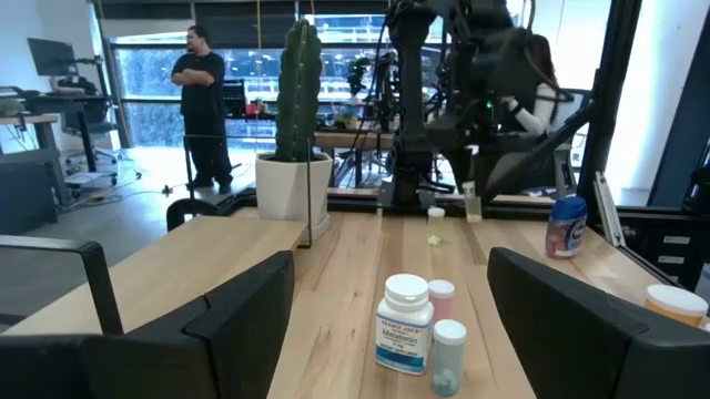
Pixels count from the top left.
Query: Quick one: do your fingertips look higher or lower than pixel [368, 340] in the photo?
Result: higher
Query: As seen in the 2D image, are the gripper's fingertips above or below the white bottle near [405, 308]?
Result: above
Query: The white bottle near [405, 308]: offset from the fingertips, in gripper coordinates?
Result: 3.0 cm right / 13.7 cm down / 16.6 cm forward
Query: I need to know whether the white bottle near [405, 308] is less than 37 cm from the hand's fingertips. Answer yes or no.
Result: yes
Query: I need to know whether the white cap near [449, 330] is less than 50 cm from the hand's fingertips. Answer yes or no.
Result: yes
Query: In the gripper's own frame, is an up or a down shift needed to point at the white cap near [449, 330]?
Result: down
